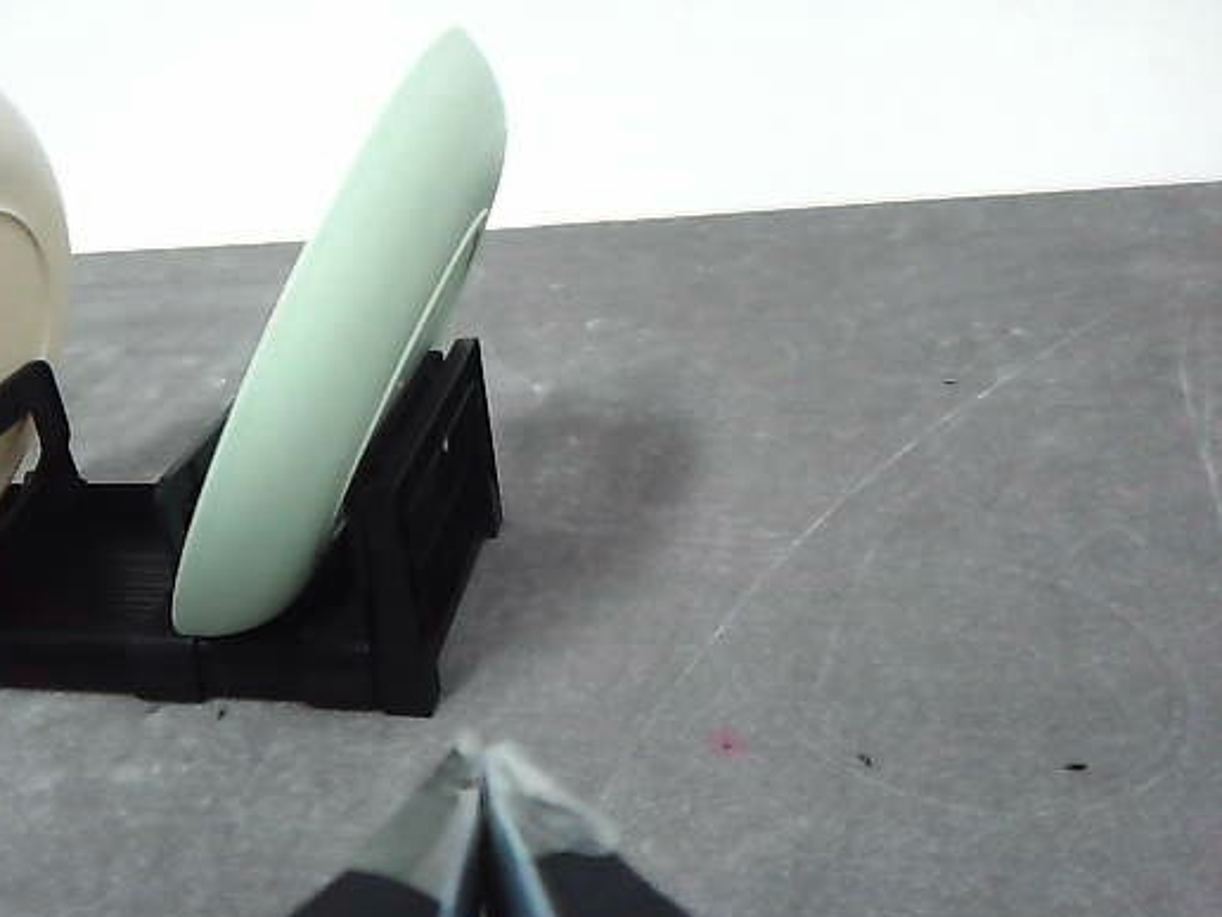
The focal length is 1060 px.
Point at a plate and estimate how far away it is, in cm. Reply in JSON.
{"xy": [363, 306], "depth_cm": 25.0}
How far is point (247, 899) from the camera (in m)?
0.277
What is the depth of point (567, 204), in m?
0.741
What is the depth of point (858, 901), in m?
0.253
